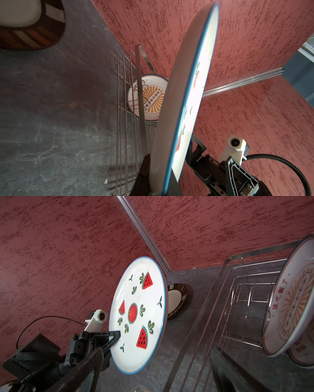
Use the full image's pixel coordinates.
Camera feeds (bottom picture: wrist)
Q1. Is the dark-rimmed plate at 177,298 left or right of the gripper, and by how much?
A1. right by 105 millimeters

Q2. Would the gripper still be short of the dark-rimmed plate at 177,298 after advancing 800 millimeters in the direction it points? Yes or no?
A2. no

